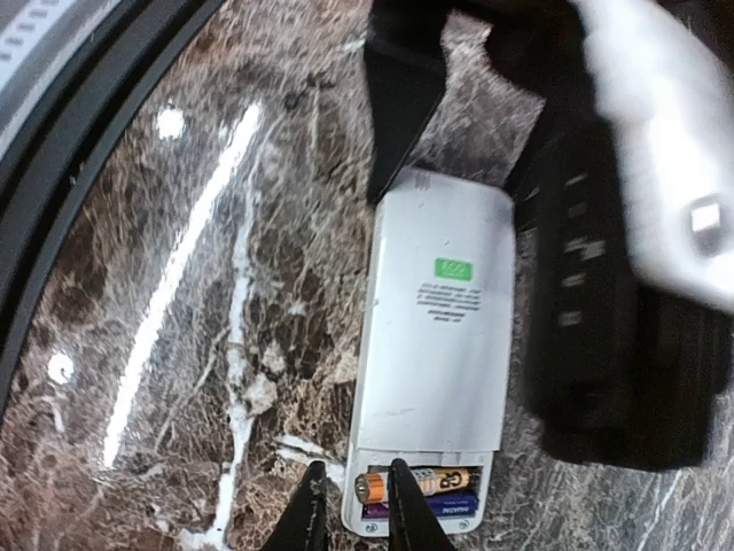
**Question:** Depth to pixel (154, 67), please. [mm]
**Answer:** Around 148 mm

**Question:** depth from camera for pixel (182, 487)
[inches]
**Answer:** Around 4.7 in

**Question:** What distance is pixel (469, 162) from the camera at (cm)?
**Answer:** Around 16.9 cm

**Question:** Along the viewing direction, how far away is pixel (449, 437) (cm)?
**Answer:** Around 12.6 cm

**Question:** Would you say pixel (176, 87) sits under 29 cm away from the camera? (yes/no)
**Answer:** Yes

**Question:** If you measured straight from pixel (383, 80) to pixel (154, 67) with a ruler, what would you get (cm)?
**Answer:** Around 12.8 cm

